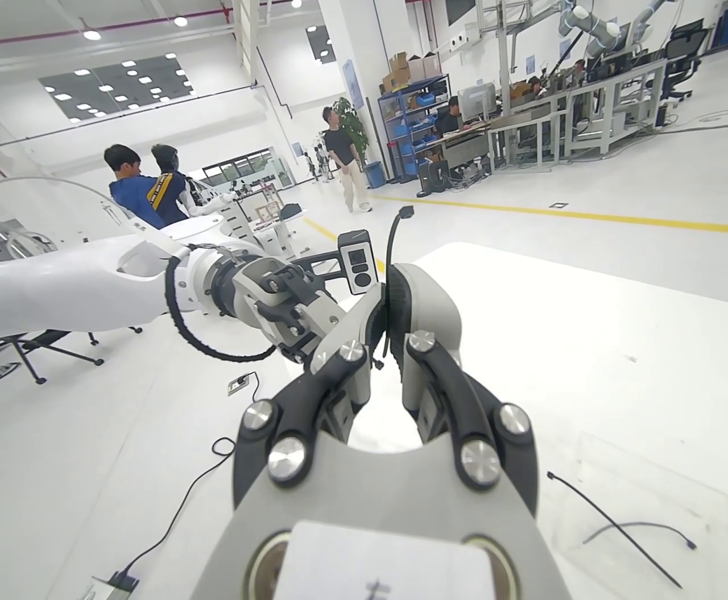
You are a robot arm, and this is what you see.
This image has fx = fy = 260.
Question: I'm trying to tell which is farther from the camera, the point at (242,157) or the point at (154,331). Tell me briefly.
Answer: I'd go with the point at (242,157).

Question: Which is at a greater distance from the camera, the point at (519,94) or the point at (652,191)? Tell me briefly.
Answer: My answer is the point at (519,94).

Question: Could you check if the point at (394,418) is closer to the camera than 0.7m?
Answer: Yes

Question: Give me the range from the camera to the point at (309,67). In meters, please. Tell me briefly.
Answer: Somewhere near 5.48m.

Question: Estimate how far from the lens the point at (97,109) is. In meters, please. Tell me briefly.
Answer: Somewhere near 4.51m.

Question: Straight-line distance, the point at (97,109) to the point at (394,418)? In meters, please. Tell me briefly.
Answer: Roughly 7.38m.

